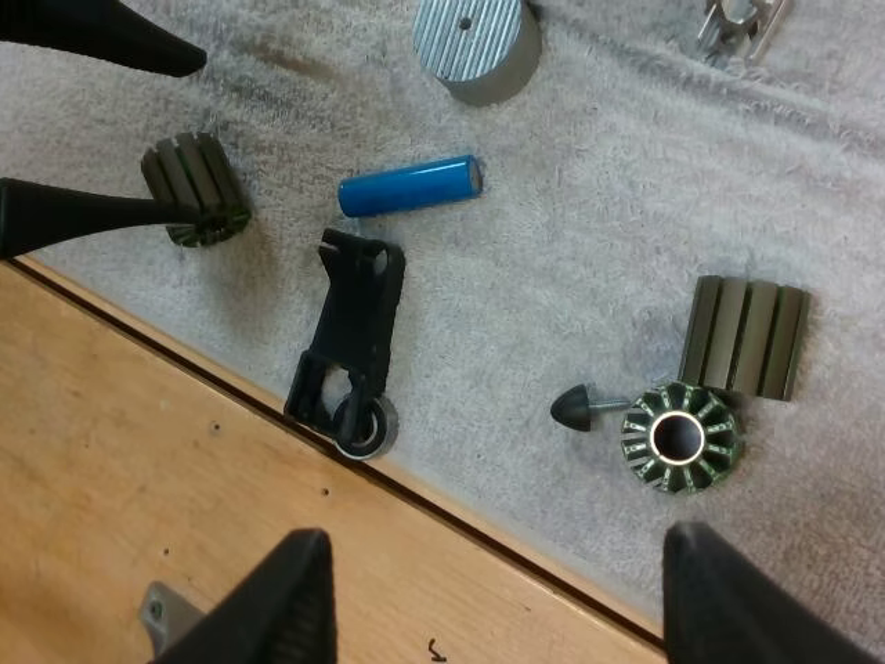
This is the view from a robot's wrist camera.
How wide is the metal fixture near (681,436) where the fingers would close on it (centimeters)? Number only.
4.1
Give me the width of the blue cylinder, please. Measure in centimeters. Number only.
1.8
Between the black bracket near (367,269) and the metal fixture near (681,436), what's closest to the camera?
metal fixture
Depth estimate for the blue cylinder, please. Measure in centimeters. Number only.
36.5
